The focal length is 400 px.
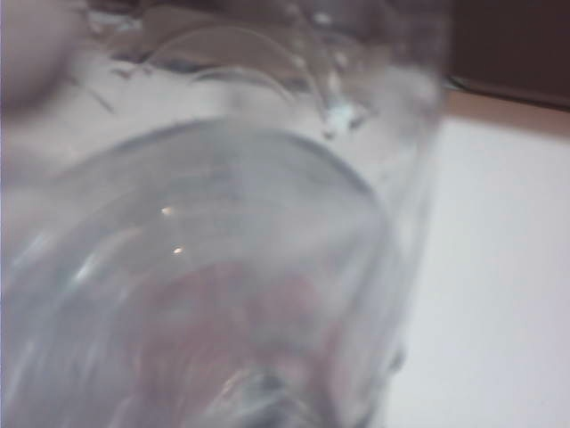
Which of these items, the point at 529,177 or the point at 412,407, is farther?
the point at 529,177

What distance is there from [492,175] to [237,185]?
0.250 meters

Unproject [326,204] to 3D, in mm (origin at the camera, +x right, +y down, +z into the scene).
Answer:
(31, -7, 340)

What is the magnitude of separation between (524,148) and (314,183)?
260 millimetres

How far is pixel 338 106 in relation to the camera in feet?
1.661

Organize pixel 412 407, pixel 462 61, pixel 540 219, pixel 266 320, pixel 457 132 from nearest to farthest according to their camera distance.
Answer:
pixel 412 407 → pixel 266 320 → pixel 540 219 → pixel 457 132 → pixel 462 61

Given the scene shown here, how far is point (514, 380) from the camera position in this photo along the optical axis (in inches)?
8.62

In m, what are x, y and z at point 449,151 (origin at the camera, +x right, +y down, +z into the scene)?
(0.170, -0.066, 0.434)

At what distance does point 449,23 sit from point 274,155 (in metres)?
0.317

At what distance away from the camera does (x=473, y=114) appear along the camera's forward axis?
523mm

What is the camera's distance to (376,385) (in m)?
0.211

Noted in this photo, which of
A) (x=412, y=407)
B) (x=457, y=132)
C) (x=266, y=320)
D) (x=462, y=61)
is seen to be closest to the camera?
(x=412, y=407)

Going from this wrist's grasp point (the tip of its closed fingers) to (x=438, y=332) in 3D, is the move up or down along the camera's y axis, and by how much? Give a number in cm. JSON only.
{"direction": "down", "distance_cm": 3.3}

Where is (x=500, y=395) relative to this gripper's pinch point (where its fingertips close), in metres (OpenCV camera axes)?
(0.118, 0.058, 0.115)

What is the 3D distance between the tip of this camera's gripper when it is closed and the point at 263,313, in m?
0.148

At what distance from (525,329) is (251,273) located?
17.3cm

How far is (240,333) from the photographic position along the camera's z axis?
0.748 ft

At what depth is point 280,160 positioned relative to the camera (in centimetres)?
39.1

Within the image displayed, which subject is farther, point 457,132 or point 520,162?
point 457,132

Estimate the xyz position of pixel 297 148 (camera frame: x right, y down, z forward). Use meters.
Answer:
(0.007, -0.066, 0.413)

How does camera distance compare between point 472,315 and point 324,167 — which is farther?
point 324,167

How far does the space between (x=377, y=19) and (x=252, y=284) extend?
1.510ft

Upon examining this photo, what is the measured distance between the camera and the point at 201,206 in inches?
12.64

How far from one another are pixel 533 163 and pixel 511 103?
17.9cm

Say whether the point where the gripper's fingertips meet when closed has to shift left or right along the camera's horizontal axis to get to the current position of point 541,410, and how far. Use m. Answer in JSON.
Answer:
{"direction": "right", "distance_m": 0.137}

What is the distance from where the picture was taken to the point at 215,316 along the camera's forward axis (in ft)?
0.776

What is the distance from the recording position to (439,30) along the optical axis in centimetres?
53.9
